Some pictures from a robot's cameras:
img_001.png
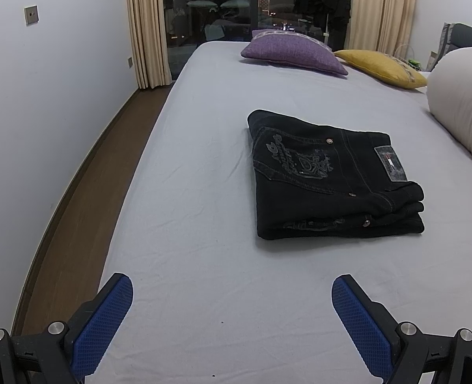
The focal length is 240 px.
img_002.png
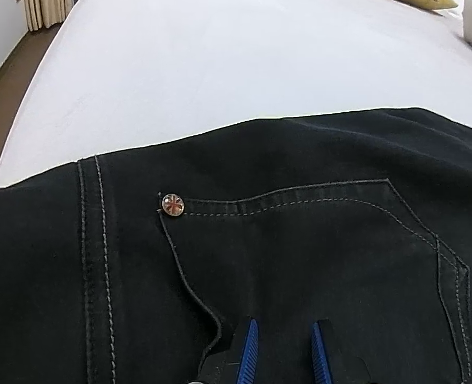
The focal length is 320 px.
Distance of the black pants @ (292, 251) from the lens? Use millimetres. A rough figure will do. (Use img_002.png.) 129 millimeters.
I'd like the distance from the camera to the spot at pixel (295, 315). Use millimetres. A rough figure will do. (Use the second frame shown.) 112 millimeters.
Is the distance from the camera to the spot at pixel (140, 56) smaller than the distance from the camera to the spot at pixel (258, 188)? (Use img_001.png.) Nope.
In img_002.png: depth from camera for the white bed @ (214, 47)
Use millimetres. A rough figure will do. 272 millimeters.
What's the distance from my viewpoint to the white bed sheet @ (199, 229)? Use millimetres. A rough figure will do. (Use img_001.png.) 289 millimeters.
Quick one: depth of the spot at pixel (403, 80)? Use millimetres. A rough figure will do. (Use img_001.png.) 781 millimeters.
